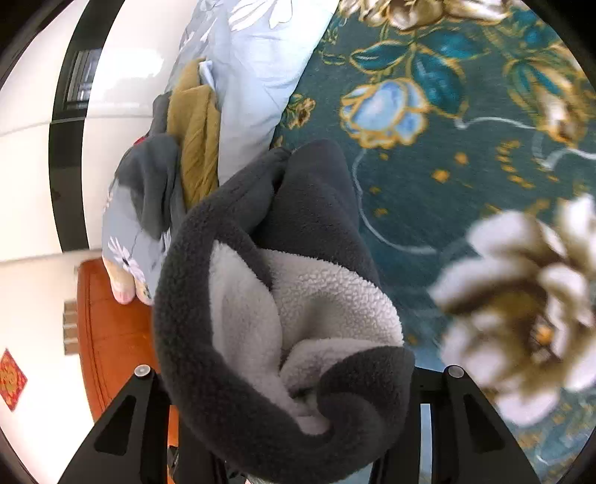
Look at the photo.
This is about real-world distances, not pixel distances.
Pixel (216, 111) and pixel (272, 122) are 92 millimeters apart.
From where the picture was taken, pixel (272, 122) is about 223 millimeters away.
Taking depth into account, pixel (458, 169) and pixel (186, 118) are 320 millimeters apart.
The distance from the camera to pixel (145, 420) is 45 millimeters.
The actual distance between pixel (176, 165) and pixel (145, 420) is close to 313 millimeters.
The range from the camera to pixel (216, 111) is 246 millimeters.
Relative to the camera, pixel (176, 165) sits at a depth of 274 millimeters.
Of the two, pixel (449, 145) and pixel (186, 118), the farther is pixel (186, 118).
